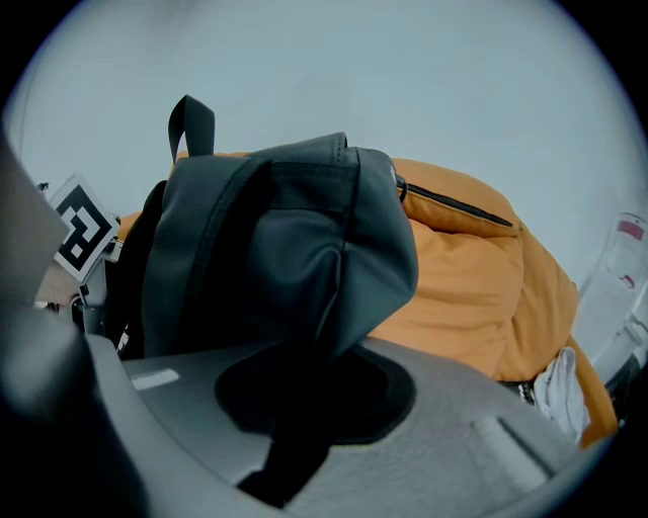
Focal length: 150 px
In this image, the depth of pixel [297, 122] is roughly 399 millimetres.
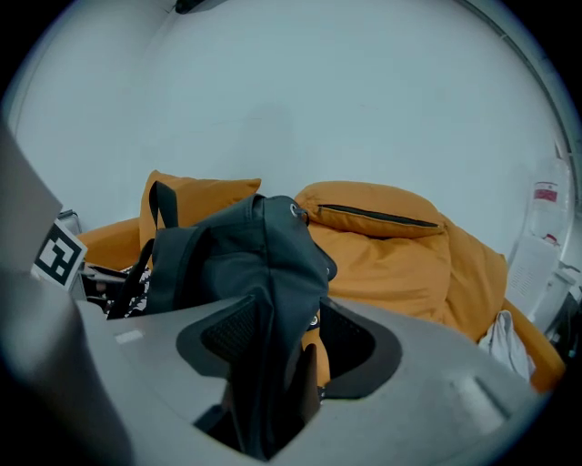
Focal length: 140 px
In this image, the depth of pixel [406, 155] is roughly 325 millimetres.
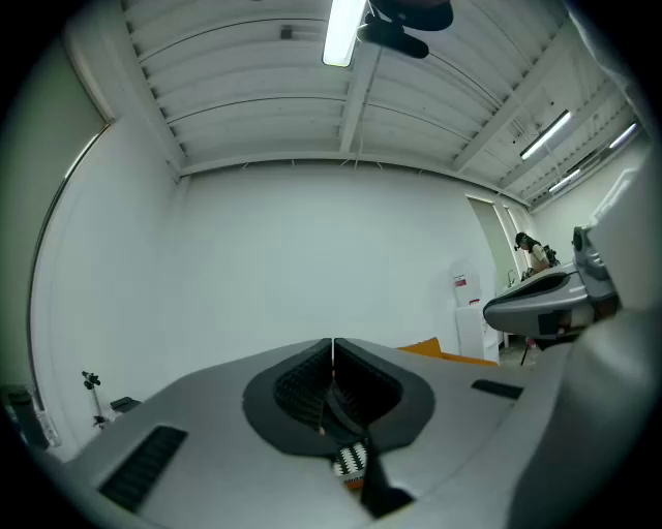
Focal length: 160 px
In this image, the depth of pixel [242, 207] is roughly 1336 millimetres.
